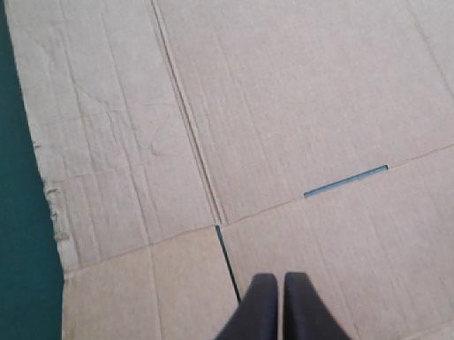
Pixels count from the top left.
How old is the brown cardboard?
I can't tell the cardboard's age from a photo.
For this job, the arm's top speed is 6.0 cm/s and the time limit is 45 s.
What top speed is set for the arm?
6.0 cm/s
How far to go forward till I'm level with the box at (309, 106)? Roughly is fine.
Approximately 179 millimetres
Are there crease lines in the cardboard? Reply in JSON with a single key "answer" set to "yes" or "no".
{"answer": "yes"}
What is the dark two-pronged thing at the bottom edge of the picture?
The gripper's fingers
